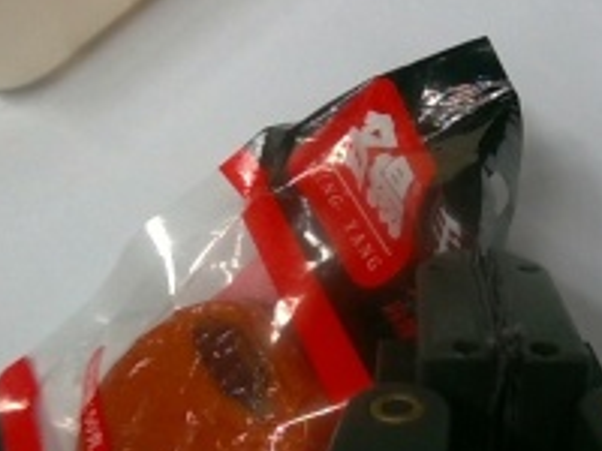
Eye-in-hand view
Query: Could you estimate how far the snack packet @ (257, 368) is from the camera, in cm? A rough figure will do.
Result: 12
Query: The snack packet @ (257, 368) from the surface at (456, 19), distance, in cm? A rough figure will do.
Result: 13
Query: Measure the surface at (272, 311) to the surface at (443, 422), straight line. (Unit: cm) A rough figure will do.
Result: 7
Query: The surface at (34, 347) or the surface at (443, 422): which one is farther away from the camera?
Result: surface at (34, 347)
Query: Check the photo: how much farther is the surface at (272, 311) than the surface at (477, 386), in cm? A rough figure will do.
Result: 6
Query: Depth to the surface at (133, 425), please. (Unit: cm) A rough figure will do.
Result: 14
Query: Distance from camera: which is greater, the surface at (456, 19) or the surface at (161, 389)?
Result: surface at (456, 19)
